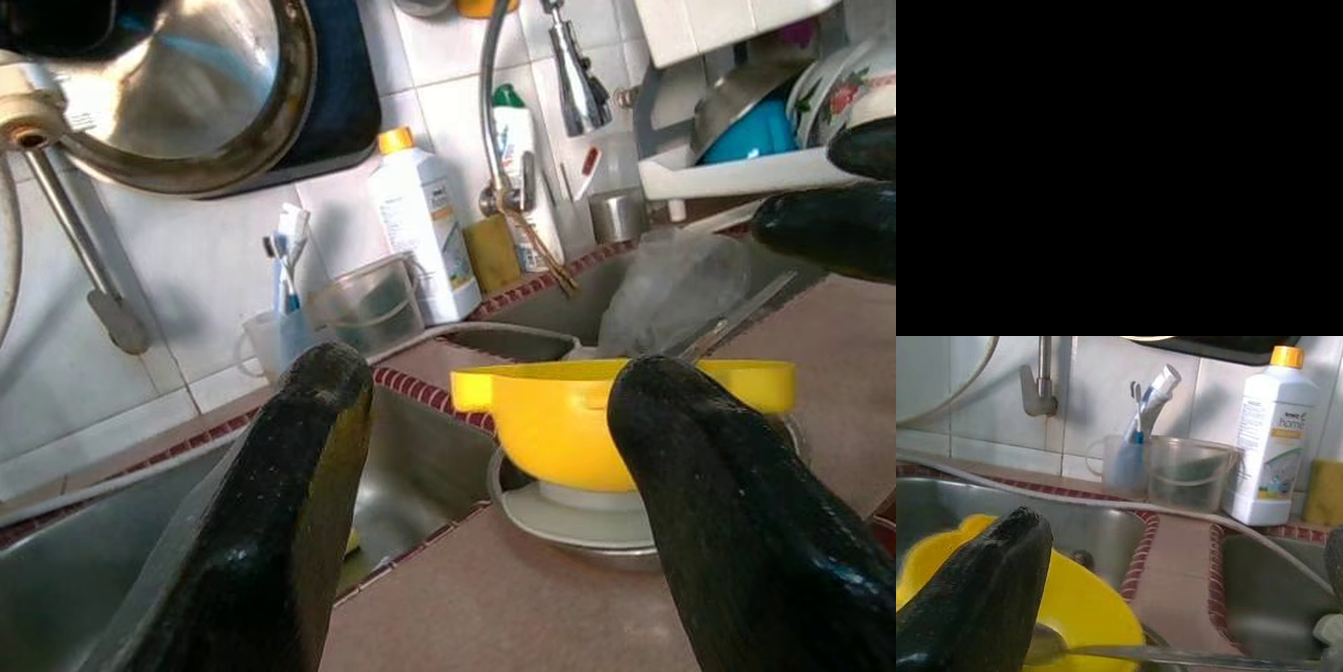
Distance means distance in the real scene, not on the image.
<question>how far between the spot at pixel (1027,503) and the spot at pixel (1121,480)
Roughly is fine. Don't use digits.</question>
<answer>fourteen centimetres</answer>
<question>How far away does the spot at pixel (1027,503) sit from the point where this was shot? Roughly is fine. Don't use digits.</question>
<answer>sixty-one centimetres</answer>
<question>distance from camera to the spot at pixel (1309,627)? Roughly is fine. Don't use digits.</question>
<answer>fifty-six centimetres</answer>
